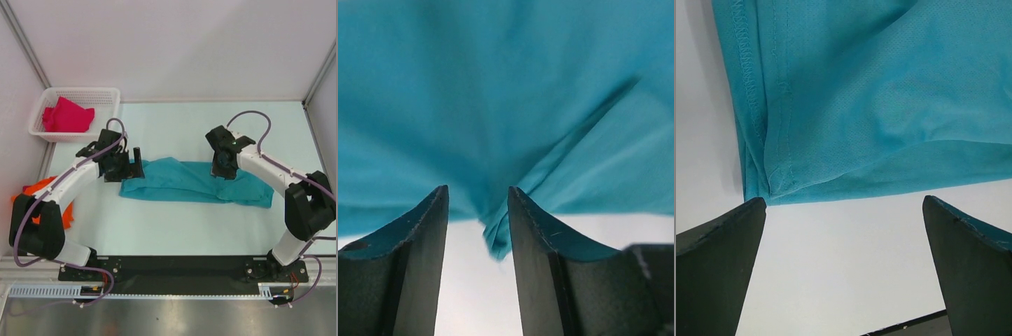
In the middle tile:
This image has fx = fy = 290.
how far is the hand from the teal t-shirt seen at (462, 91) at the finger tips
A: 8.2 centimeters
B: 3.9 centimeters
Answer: A
